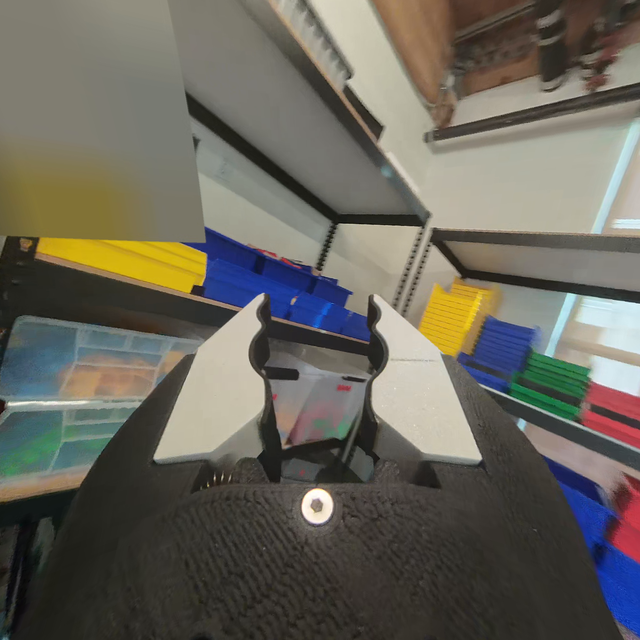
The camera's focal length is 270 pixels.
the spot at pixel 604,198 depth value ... 145.8 cm
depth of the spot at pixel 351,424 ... 127.0 cm
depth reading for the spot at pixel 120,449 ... 6.4 cm
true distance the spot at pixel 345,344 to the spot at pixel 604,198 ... 167.2 cm
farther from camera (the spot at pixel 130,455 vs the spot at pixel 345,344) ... the spot at pixel 345,344
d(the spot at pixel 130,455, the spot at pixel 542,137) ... 252.0 cm
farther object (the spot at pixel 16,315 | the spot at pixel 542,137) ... the spot at pixel 542,137
